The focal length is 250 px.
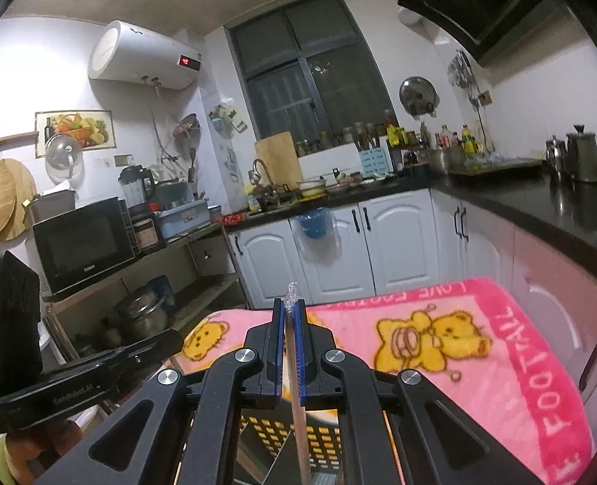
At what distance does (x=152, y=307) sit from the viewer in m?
0.920

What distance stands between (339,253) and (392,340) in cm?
102.4

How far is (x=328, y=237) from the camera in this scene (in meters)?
1.399

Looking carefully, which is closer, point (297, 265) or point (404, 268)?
point (404, 268)

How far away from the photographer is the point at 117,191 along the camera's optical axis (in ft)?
3.824

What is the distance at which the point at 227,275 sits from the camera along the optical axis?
158.8 cm

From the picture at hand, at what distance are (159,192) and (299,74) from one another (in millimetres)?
1525

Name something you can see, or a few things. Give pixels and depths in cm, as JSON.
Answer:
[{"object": "microwave", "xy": [82, 244], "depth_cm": 63.2}]

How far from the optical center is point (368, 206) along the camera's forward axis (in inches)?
50.61

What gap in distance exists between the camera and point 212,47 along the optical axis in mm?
1703

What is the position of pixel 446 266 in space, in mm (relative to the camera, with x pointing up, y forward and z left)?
(-124, 1122, -776)

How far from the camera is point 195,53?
136.8 centimetres

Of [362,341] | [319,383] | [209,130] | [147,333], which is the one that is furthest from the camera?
[209,130]

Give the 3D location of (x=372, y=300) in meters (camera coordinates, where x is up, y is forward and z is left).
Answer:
(-0.139, 0.563, -0.178)

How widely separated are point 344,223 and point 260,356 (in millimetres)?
1304

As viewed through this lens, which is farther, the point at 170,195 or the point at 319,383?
the point at 170,195

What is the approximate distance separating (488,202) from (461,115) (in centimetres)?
138.5

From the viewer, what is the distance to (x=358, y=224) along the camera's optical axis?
4.360ft
